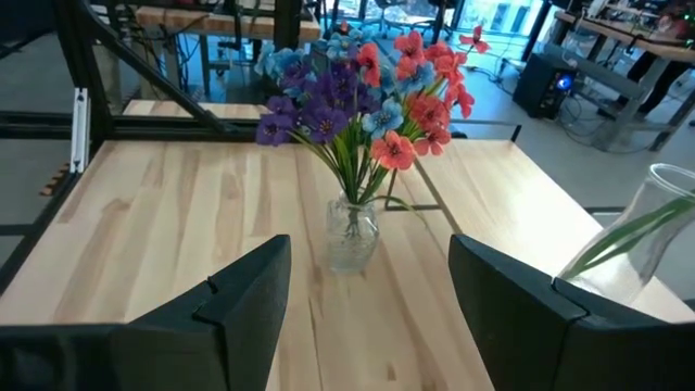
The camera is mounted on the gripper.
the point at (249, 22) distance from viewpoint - 61 inches
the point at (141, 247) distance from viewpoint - 20 inches
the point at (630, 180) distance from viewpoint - 101 inches
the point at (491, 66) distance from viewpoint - 157 inches
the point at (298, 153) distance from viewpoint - 29 inches
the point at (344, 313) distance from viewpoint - 18 inches
